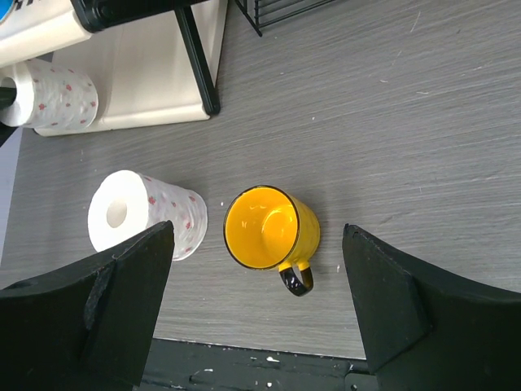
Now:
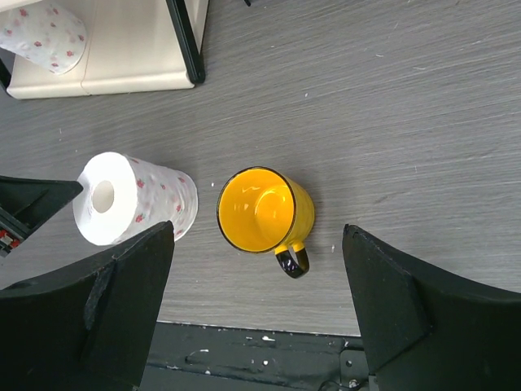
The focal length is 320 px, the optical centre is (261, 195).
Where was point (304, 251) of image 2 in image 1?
[309, 270]
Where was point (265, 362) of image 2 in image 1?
[269, 384]
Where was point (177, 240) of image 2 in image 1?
[185, 257]
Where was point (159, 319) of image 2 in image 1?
[165, 337]
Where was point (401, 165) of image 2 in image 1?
[406, 186]
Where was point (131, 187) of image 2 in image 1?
[143, 204]
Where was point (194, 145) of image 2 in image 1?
[205, 165]
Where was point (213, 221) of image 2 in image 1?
[221, 240]
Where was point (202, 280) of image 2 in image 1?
[209, 298]
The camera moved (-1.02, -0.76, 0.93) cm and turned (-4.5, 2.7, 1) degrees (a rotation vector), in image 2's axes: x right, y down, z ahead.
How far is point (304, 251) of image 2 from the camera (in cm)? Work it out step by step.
In image 1: (309, 270)
Lens distortion: small
With the camera's turn undone = (309, 270) rotated by (4.5, -2.7, -1) degrees = (294, 243)
Disparity in x = 294 - 304 = -10 px
Pixels from centre = 294 - 261 = 33 px
Depth = (focal length * move right - pixels from centre * move ahead) / disparity = (320 * (-1.02) - 33 * 0.93) / (-10) = (-326.4 - 30.69) / (-10) = -357.09 / (-10) = 35.7 cm
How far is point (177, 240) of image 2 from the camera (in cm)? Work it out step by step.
In image 1: (185, 257)
Lens distortion: small
With the camera's turn undone = (185, 257) rotated by (4.5, -2.7, -1) degrees = (171, 233)
Disparity in y = 233 - 240 = -7 px, too small to triangulate
Depth by eye ≈ 45.9 cm
